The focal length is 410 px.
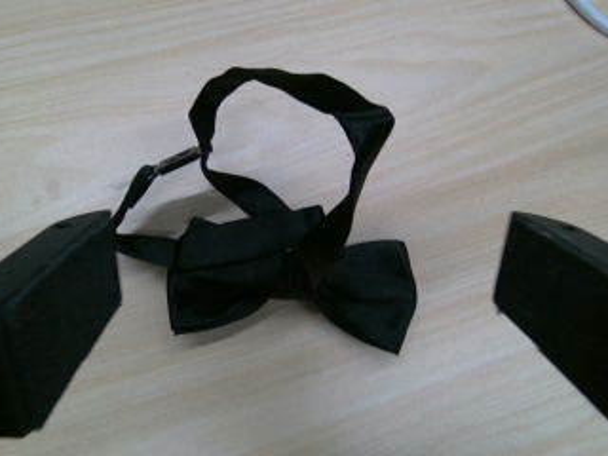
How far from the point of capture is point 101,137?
183mm

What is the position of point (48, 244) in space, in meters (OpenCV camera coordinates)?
(-0.049, 0.003, 0.077)

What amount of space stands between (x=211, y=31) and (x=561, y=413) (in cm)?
23.5

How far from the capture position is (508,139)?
206 millimetres

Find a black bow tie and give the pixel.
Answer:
(287, 276)

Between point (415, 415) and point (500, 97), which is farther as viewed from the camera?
point (500, 97)

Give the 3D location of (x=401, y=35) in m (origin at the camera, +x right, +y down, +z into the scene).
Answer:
(0.050, -0.099, 0.213)

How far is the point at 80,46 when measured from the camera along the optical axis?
19.2 cm

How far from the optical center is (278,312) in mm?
175

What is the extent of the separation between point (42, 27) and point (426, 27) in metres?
0.19

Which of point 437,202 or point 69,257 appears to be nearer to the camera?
point 69,257

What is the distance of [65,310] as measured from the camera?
0.07 meters

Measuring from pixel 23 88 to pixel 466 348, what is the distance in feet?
0.76

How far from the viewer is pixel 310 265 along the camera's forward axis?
0.14 m

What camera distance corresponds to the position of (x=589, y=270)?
0.248 feet

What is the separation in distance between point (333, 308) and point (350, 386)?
3.5 cm

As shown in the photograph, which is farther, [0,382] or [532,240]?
[532,240]

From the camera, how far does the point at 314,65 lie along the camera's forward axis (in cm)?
20.4
